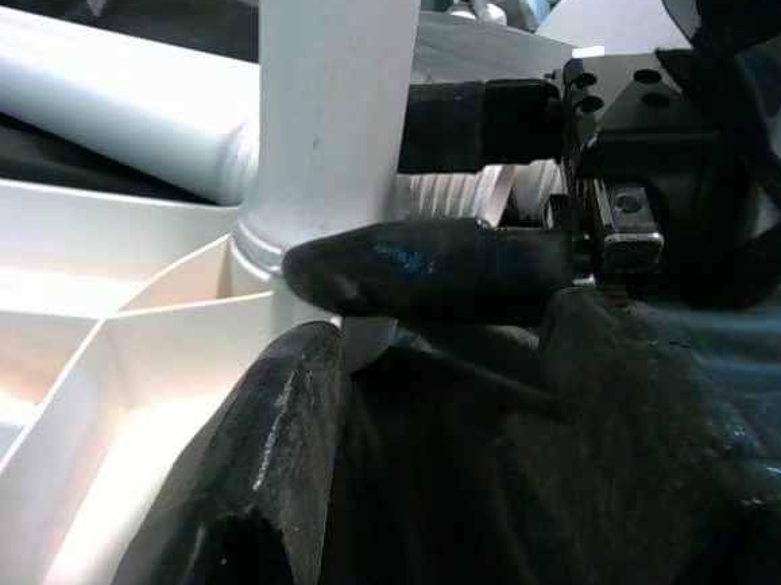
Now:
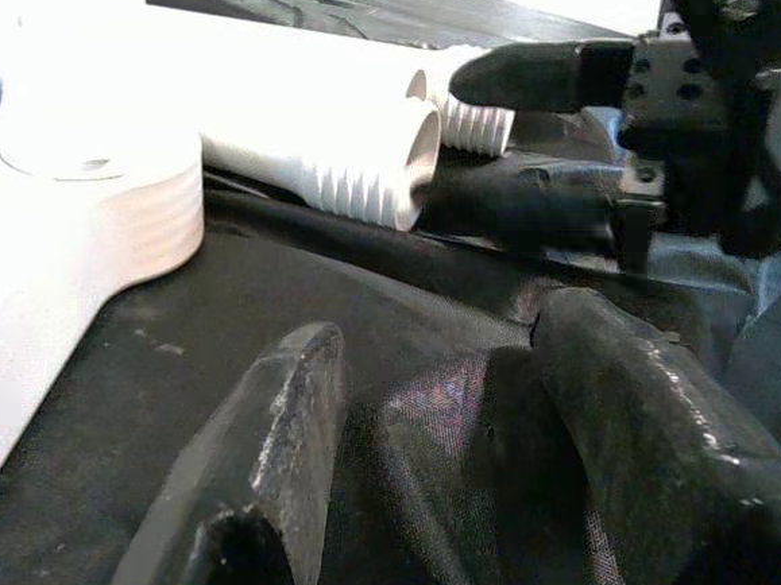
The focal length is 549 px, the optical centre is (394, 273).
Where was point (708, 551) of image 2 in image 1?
on the gripper
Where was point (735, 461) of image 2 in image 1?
on the gripper
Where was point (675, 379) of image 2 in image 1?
on the gripper
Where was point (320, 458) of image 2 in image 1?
on the gripper
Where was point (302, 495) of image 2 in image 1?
on the gripper
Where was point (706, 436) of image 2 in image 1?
on the gripper
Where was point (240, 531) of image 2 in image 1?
on the gripper
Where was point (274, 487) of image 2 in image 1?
on the gripper
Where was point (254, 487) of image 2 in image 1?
on the gripper
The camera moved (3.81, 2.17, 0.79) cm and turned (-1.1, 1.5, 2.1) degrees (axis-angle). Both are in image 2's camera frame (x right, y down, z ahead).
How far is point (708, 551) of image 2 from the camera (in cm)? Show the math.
In image 1: it moves with the camera, so can't triangulate
Depth ≈ 5.6 cm
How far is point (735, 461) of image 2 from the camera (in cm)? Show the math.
In image 1: it moves with the camera, so can't triangulate
Depth ≈ 5.7 cm
